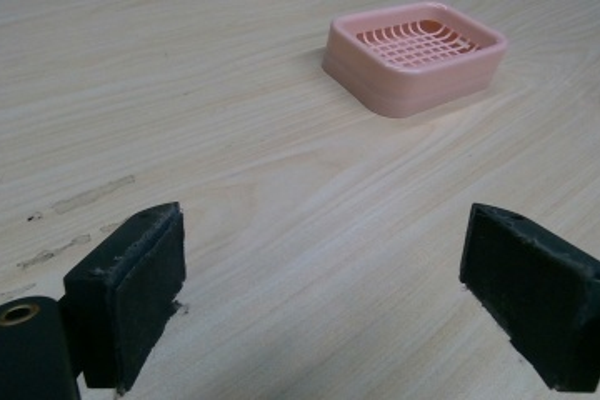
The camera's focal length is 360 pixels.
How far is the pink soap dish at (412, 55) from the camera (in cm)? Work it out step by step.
Real size ≈ 12.7 cm
Edge pixels: (327, 71), (506, 46)
Size in pixels = √((506 − 327)² + (71 − 46)²) = 181 px
Depth = focal length × real size / size in pixels = 360 × 12.7 / 181 = 25.3 cm
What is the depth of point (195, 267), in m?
0.160
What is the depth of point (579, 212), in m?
0.206
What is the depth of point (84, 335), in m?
0.064
